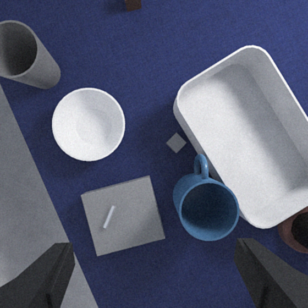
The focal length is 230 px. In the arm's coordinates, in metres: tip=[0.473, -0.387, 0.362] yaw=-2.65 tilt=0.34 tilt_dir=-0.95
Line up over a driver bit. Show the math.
Driver bit: at (109, 216)
Where the gripper would land: (154, 180)
Error right in the image: about -0.079 m
Error up in the image: about -0.056 m
Image right, in the arm's axes = (cos(yaw), sin(yaw)) = (cos(-2.65), sin(-2.65)) = (-0.882, -0.472)
Image up, in the arm's axes = (-sin(yaw), cos(yaw)) = (0.472, -0.882)
Move = error right * image right + error up * image up = -0.079 * (-0.882, -0.472) + (-0.056) * (0.472, -0.882) = (0.043, 0.087) m
Goal = tip + move = (0.473, -0.387) + (0.043, 0.087) = (0.516, -0.300) m
Distance to move = sqrt(0.043^2 + 0.087^2) = 0.097 m
Lined up to begin with (within 0.02 m)? 0.097 >= 0.02, so no
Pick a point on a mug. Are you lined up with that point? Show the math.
Mug: at (205, 204)
Where the gripper would land: (154, 180)
Error right in the image: about 0.093 m
Error up in the image: about -0.044 m
Image right, in the arm's axes = (cos(yaw), sin(yaw)) = (cos(-2.65), sin(-2.65)) = (-0.882, -0.472)
Image up, in the arm's axes = (-sin(yaw), cos(yaw)) = (0.472, -0.882)
Move = error right * image right + error up * image up = 0.093 * (-0.882, -0.472) + (-0.044) * (0.472, -0.882) = (-0.103, -0.005) m
Goal = tip + move = (0.473, -0.387) + (-0.103, -0.005) = (0.370, -0.392) m
Distance to move = sqrt((-0.103)^2 + (-0.005)^2) = 0.103 m
Lined up (within 0.02 m)? 0.103 >= 0.02, so no
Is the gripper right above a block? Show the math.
Block: at (176, 143)
Where the gripper would land: (154, 180)
Error right in the image: about 0.038 m
Error up in the image: about 0.068 m
Image right, in the arm's axes = (cos(yaw), sin(yaw)) = (cos(-2.65), sin(-2.65)) = (-0.882, -0.472)
Image up, in the arm's axes = (-sin(yaw), cos(yaw)) = (0.472, -0.882)
Move = error right * image right + error up * image up = 0.038 * (-0.882, -0.472) + 0.068 * (0.472, -0.882) = (-0.001, -0.078) m
Goal = tip + move = (0.473, -0.387) + (-0.001, -0.078) = (0.472, -0.465) m
Distance to move = sqrt((-0.001)^2 + (-0.078)^2) = 0.078 m
Lined up (within 0.02 m)? 0.078 >= 0.02, so no
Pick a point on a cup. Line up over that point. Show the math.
Cup: at (24, 55)
Where the gripper would land: (154, 180)
Error right in the image: about -0.224 m
Error up in the image: about 0.220 m
Image right, in the arm's axes = (cos(yaw), sin(yaw)) = (cos(-2.65), sin(-2.65)) = (-0.882, -0.472)
Image up, in the arm's axes = (-sin(yaw), cos(yaw)) = (0.472, -0.882)
Move = error right * image right + error up * image up = -0.224 * (-0.882, -0.472) + 0.220 * (0.472, -0.882) = (0.301, -0.088) m
Goal = tip + move = (0.473, -0.387) + (0.301, -0.088) = (0.774, -0.475) m
Distance to move = sqrt(0.301^2 + (-0.088)^2) = 0.314 m
Lined up to begin with (within 0.02 m)? 0.314 >= 0.02, so no
